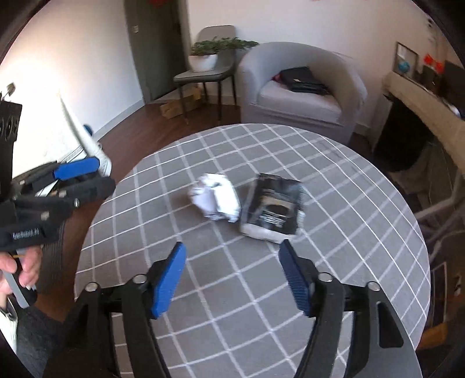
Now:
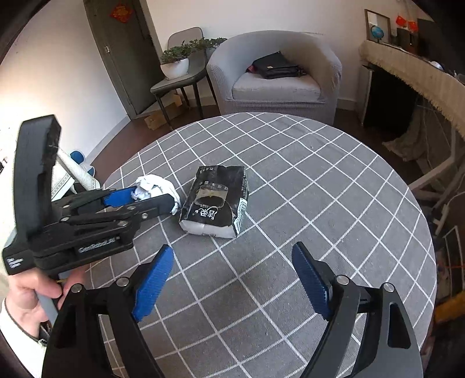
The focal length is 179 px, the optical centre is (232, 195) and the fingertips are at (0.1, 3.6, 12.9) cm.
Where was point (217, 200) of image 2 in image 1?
[283, 209]
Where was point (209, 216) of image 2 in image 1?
[276, 224]
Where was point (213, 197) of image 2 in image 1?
[279, 206]
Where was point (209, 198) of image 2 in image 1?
[276, 207]
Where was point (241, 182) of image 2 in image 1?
[297, 196]
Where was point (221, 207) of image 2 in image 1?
[290, 218]
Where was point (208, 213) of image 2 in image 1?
[275, 220]
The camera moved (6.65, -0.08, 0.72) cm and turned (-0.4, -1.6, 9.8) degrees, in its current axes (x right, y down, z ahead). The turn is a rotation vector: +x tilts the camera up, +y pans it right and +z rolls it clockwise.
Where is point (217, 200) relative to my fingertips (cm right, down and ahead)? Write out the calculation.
Match in image 1: (283, 209)
Lens distortion: small
Without the rotation = (283, 209) rotated by (0.4, 1.6, -9.8) degrees = (290, 198)
Parallax in x = 290 - 217 = 73 px
Pixels from centre = 290 - 232 = 58 px
Depth = (focal length * move right - pixels from centre * move ahead) / parallax = (179 * 6.65 - 58 * 0.72) / 73 = (1190.35 - 41.76) / 73 = 1148.59 / 73 = 15.7 cm
Right of the camera = (x - centre x) * depth / focal length = (217 - 232) * 15.7 / 179 = -1.3 cm
Down from the camera = (y - centre y) * depth / focal length = (200 - 195) * 15.7 / 179 = 0.4 cm
Offset = (right, down, depth) - fingertips = (-1.3, 0.4, 15.7) - (0.1, 3.6, 12.9) = (-1.4, -3.2, 2.8) cm
If I closed now, would that point be between the fingertips? no
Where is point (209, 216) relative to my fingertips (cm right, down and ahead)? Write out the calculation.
Match in image 1: (276, 224)
Lens distortion: small
Without the rotation = (276, 224) rotated by (0.4, 1.6, -9.8) degrees = (286, 215)
Parallax in x = 286 - 209 = 77 px
Pixels from centre = 286 - 232 = 54 px
Depth = (focal length * move right - pixels from centre * move ahead) / parallax = (179 * 6.65 - 54 * 0.72) / 77 = (1190.35 - 38.88) / 77 = 1151.47 / 77 = 15.0 cm
Right of the camera = (x - centre x) * depth / focal length = (209 - 232) * 15.0 / 179 = -1.9 cm
Down from the camera = (y - centre y) * depth / focal length = (216 - 195) * 15.0 / 179 = 1.8 cm
Offset = (right, down, depth) - fingertips = (-1.9, 1.8, 15.0) - (0.1, 3.6, 12.9) = (-2.0, -1.8, 2.1) cm
If I closed now, would that point be between the fingertips? no
